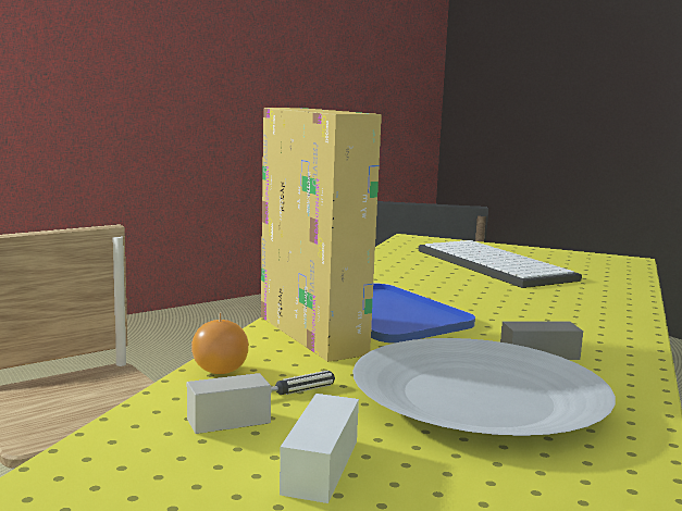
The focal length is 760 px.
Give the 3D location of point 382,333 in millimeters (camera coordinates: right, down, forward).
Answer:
(52, 99, 977)

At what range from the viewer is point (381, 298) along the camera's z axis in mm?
1169

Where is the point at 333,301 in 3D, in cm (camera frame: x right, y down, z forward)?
(-0.9, 5.3, 88.5)

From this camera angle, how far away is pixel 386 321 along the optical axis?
1056 mm

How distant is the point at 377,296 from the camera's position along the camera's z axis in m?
1.180

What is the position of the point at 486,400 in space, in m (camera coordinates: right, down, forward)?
(0.150, 0.150, 0.798)

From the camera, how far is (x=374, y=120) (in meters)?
0.863

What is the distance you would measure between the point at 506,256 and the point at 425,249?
0.513ft

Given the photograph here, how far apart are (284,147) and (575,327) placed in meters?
0.420

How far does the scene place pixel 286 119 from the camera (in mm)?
942

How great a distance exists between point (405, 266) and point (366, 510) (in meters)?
0.831

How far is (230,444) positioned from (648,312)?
2.421 ft

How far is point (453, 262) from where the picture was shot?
1.430m

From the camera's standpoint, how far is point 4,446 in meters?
1.593

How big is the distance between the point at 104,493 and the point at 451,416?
0.337 m

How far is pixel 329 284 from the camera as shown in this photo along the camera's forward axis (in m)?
0.880

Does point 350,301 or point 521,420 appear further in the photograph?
point 350,301

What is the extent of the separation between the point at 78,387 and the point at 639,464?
5.088 ft

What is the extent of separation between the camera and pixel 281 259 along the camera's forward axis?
98.7cm
